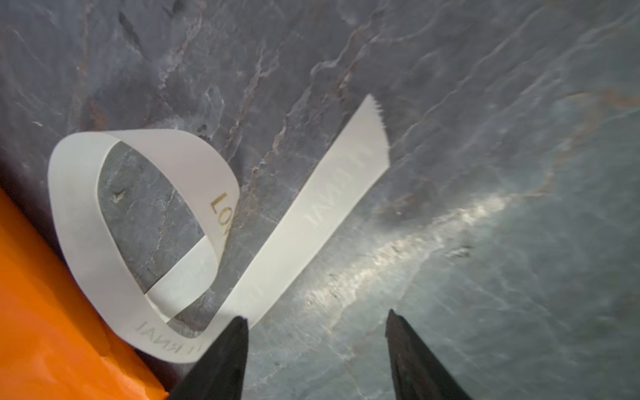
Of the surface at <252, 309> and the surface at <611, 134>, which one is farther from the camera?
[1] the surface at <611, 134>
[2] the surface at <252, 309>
2
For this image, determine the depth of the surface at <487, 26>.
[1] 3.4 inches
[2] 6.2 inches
1
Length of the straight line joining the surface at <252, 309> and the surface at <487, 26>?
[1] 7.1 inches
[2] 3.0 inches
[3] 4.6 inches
1
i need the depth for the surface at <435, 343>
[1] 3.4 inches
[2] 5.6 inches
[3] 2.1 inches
2
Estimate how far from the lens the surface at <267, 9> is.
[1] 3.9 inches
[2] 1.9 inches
1
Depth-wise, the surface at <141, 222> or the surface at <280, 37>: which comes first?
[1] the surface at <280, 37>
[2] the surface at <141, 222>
1
